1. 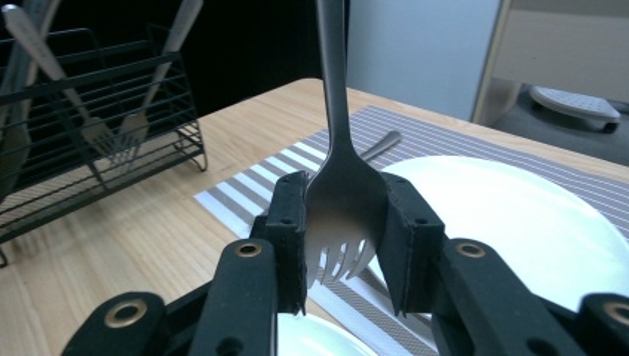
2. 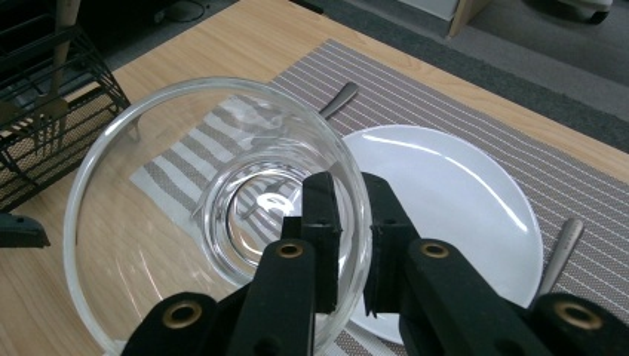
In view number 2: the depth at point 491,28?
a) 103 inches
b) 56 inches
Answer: b
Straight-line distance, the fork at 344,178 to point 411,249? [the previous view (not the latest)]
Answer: 1 inch.
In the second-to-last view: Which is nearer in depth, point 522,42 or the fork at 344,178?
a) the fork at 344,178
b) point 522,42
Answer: a
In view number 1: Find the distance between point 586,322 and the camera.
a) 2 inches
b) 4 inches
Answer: a
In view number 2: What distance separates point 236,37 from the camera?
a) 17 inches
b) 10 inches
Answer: a
